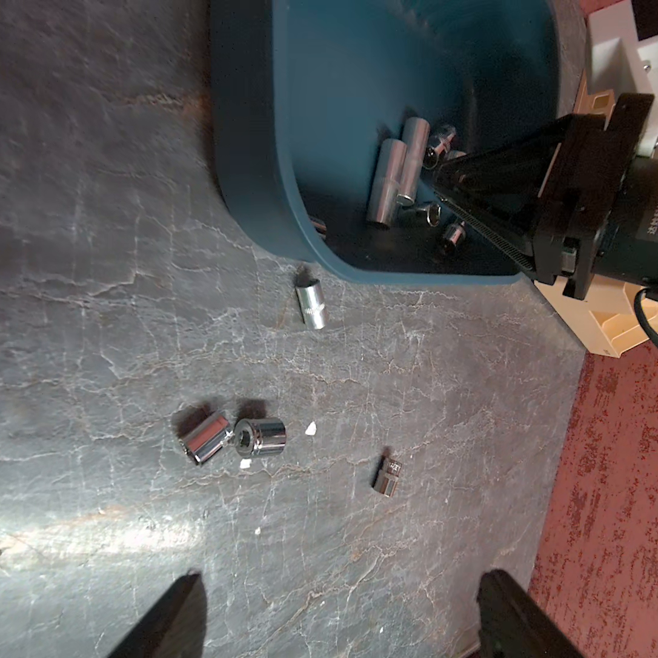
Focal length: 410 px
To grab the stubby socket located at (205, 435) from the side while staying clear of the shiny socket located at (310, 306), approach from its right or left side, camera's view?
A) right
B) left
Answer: B
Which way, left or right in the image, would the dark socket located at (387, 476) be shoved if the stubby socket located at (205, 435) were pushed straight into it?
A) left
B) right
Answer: B
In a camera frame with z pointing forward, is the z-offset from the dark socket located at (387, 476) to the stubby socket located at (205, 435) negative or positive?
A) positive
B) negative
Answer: B
